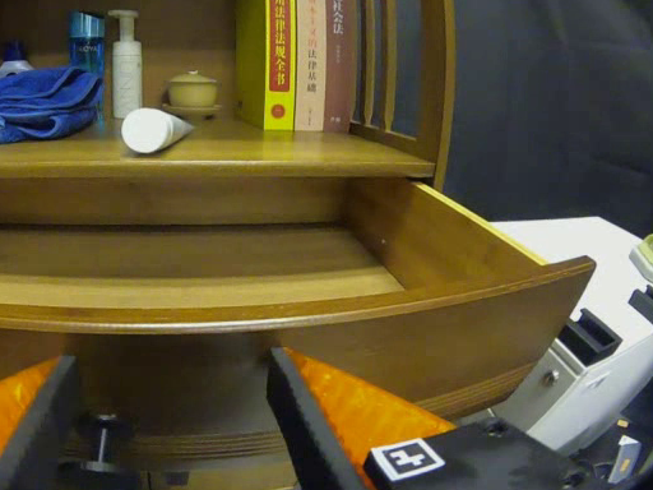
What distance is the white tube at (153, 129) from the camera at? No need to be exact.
28 centimetres.
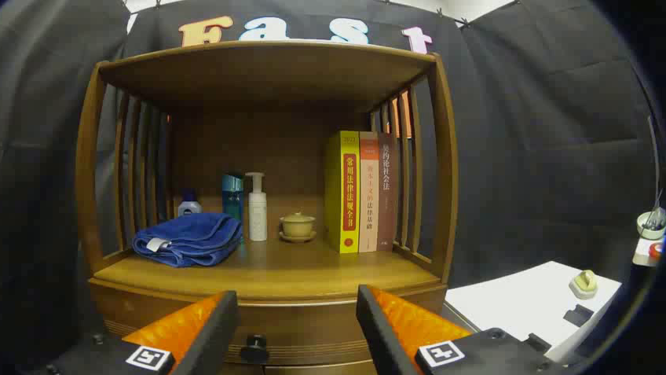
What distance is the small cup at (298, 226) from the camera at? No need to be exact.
62 centimetres.
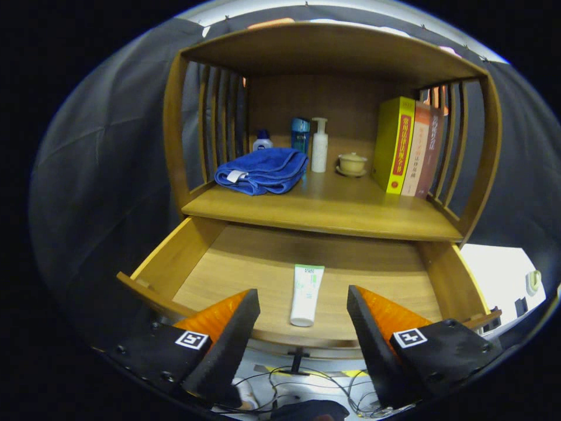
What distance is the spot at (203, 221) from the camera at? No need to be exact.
42 centimetres.
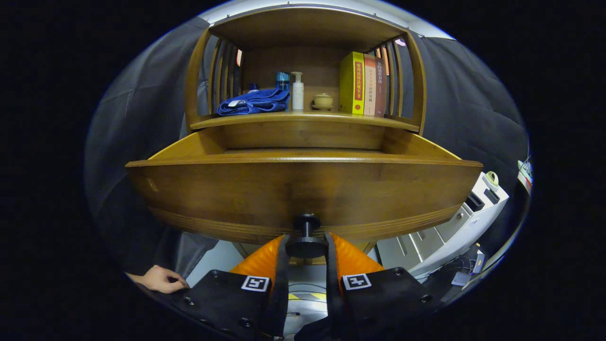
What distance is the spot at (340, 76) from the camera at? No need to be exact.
53 centimetres.
